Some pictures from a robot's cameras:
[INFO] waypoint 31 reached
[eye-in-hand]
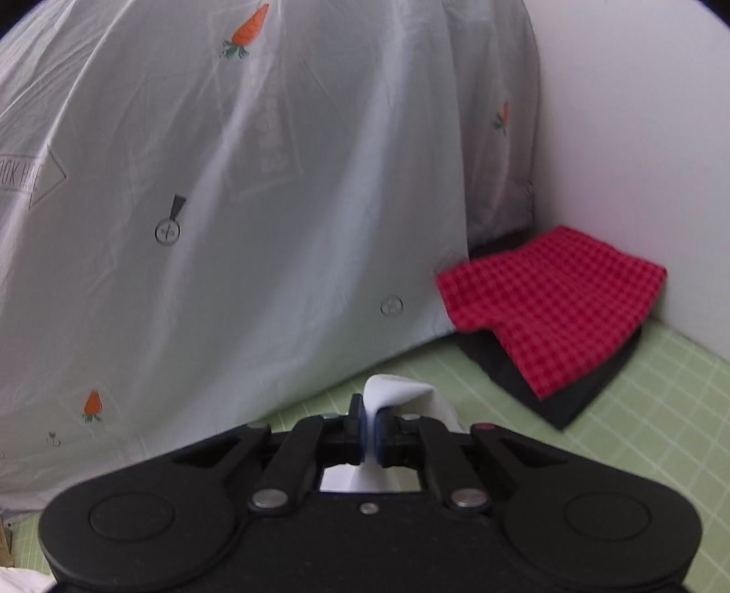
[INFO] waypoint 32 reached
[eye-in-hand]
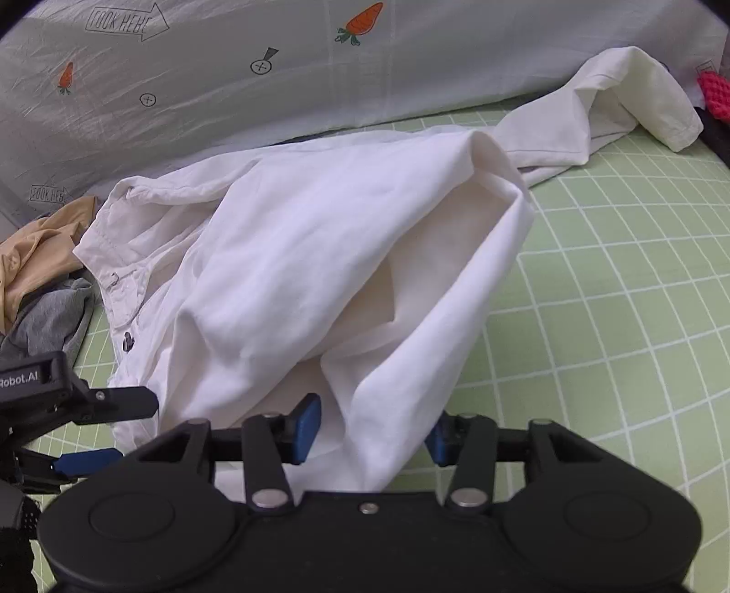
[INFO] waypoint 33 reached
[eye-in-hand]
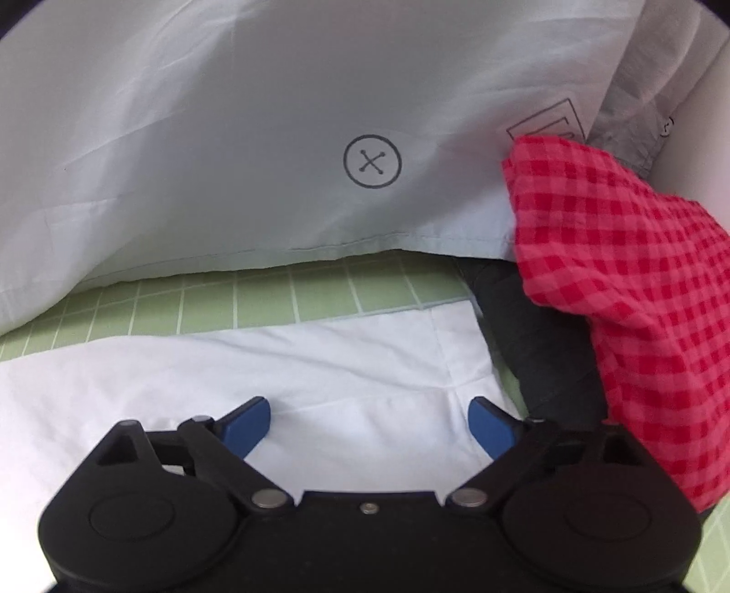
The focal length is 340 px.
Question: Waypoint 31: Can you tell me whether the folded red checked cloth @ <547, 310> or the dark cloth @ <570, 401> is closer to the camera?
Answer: dark cloth

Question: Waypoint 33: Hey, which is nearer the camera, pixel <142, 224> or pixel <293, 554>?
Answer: pixel <293, 554>

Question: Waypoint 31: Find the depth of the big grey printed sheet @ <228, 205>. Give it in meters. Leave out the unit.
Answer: 0.302

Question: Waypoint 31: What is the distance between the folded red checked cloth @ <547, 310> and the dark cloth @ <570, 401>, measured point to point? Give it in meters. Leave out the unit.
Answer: 0.117

